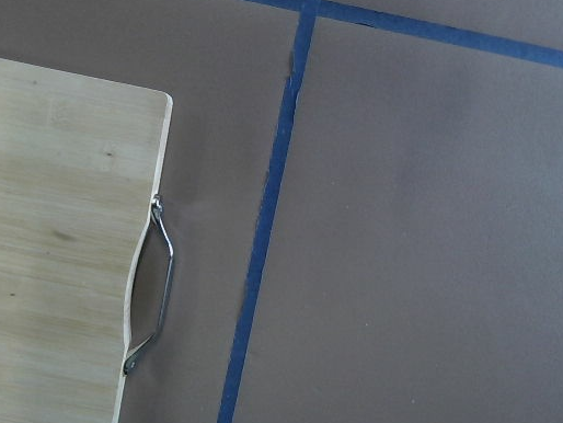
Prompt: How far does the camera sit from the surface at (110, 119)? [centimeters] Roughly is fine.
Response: I'd say 31cm.

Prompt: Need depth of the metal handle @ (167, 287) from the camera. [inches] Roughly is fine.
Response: I'd say 13in.

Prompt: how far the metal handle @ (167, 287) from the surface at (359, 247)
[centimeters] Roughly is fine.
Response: My estimate is 13cm.

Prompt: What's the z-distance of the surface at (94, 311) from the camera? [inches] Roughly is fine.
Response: I'd say 13in.

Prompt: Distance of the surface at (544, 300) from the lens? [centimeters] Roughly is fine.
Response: Roughly 34cm.

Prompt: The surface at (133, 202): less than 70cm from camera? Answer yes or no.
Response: Yes

